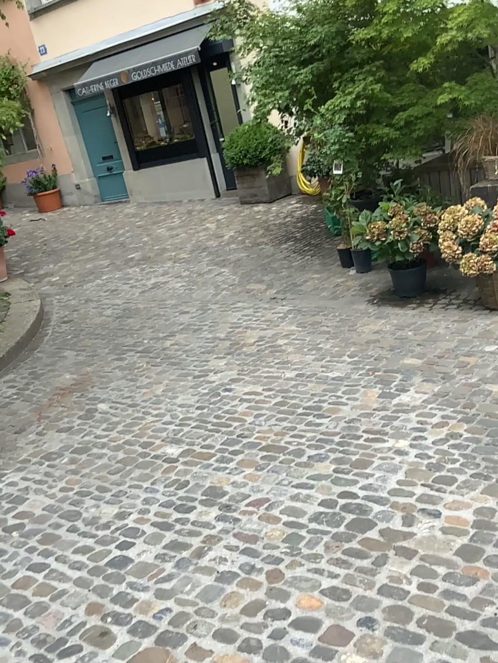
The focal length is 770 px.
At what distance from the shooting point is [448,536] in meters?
2.65

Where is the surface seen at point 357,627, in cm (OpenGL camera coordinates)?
(33, -90, -229)

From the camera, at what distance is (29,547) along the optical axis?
3.17 metres

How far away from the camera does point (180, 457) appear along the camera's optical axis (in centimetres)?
372

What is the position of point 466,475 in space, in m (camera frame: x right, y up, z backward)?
(0.88, -0.58, -3.04)

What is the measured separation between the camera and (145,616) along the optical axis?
2557 millimetres

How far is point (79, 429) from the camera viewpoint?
435cm

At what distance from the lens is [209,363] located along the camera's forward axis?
500 centimetres

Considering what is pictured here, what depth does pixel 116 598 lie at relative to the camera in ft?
8.83

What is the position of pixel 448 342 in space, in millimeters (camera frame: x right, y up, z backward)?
(1191, -66, -4547)

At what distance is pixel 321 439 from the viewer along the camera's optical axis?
360cm

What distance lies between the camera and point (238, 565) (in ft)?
8.94
